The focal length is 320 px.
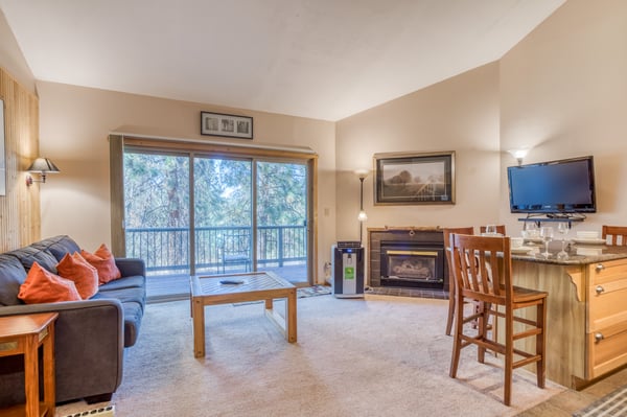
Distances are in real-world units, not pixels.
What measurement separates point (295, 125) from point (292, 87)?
0.78 meters

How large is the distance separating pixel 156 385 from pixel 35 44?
3.27m

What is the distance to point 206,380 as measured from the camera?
222 cm

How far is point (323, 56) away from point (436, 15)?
1190 millimetres

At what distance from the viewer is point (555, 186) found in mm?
3428

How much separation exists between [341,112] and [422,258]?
8.21 ft

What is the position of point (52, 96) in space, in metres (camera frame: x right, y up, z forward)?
(-2.84, 1.22, 3.44)

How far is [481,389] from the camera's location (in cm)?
211

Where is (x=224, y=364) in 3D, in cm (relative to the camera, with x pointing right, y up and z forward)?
(-70, -121, 246)

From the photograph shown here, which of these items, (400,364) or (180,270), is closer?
(400,364)

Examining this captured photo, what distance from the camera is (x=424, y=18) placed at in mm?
3117

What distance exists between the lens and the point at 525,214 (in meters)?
3.86

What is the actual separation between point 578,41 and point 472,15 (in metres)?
1.20

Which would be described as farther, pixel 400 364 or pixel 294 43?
pixel 294 43

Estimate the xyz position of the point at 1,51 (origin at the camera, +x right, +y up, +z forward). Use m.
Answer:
(-2.67, 1.34, 2.70)

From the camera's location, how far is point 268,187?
186 inches

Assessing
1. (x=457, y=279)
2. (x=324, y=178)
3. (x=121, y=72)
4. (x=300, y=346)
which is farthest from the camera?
(x=324, y=178)

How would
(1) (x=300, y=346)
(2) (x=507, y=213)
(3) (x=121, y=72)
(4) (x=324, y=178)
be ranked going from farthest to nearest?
(4) (x=324, y=178) → (2) (x=507, y=213) → (3) (x=121, y=72) → (1) (x=300, y=346)

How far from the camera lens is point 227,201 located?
4.49 metres

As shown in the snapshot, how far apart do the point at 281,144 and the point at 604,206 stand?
12.5 ft

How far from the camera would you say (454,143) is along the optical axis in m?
4.43

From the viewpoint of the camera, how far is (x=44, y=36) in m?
2.89

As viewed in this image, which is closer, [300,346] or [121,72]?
[300,346]
